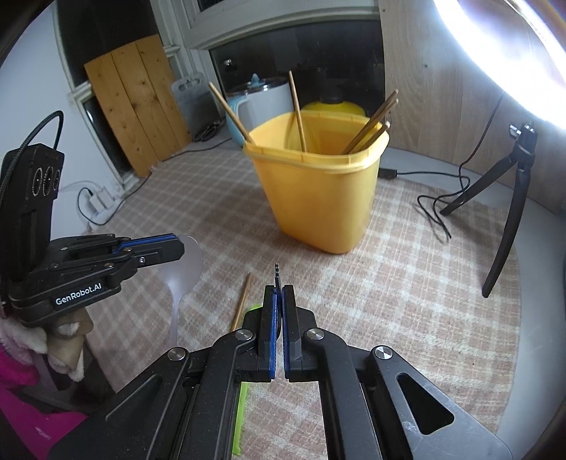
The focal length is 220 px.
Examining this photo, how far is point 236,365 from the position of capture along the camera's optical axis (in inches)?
2.51

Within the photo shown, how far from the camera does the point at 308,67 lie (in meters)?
0.481

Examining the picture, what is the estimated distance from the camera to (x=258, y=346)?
0.075 meters

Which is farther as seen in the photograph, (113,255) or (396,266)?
(396,266)

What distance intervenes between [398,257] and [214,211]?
30.3 centimetres

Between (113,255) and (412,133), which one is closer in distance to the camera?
(113,255)

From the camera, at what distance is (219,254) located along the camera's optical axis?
1.002 feet

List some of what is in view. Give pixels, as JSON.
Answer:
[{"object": "clear plastic spoon", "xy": [184, 269]}, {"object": "tripod", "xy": [518, 201]}, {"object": "green spoon", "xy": [241, 407]}, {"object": "cable", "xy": [434, 212]}]

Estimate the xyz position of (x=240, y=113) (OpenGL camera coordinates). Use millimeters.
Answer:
(-88, 283, -443)

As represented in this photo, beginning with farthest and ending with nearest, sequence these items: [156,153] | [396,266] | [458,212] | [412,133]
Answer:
[156,153] → [412,133] → [458,212] → [396,266]

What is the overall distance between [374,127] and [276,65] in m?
0.526

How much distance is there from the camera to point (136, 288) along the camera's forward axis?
0.954ft

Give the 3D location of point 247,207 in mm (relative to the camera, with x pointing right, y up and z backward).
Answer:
(-53, 47, -362)

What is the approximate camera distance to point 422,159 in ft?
1.234

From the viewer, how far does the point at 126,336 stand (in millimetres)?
236

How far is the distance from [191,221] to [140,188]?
30.5cm

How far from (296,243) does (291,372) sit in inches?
9.07

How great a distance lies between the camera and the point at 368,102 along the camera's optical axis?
47.7 cm
